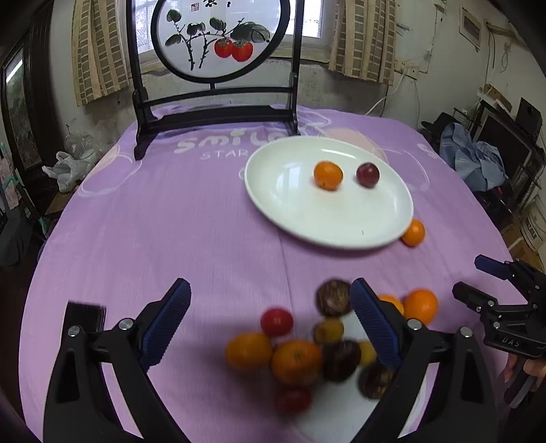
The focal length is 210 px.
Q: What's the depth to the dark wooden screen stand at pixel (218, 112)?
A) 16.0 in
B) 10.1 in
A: A
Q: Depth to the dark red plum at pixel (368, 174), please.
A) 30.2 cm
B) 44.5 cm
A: A
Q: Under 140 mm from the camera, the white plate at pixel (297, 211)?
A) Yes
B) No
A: B
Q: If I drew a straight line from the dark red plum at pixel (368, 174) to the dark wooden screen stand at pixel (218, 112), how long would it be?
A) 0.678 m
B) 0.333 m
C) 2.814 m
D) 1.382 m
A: B
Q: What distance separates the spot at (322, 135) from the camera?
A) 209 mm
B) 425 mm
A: B
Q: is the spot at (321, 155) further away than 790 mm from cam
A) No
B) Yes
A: A
